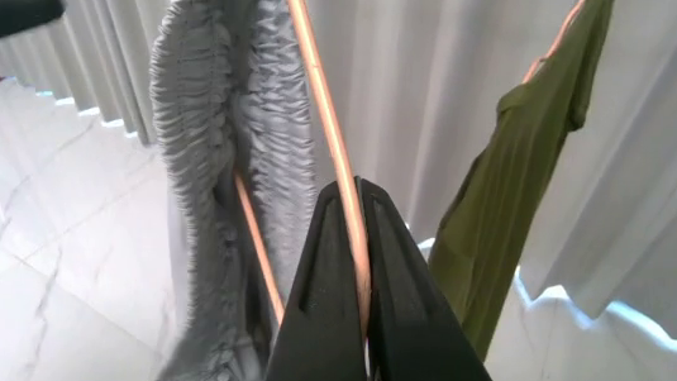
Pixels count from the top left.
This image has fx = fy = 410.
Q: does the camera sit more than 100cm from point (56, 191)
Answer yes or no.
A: Yes
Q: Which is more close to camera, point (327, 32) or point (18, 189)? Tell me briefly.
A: Point (327, 32) is nearer.
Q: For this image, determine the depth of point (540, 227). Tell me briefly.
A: The camera is 125cm from point (540, 227).
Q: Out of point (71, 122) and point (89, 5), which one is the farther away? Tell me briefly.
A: That's point (71, 122).
